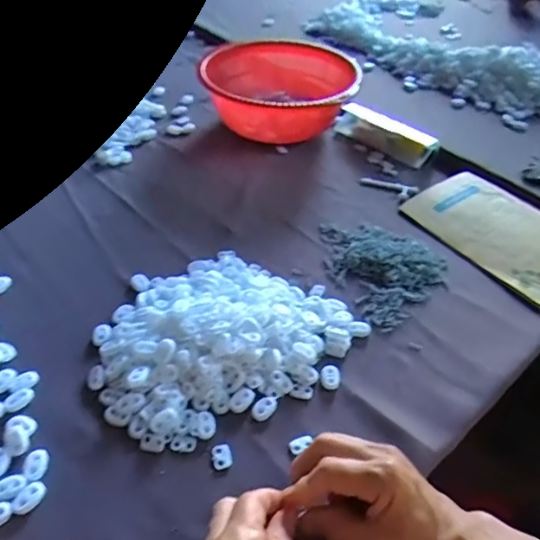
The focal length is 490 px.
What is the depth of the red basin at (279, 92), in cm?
76.9
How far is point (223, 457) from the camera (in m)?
0.380
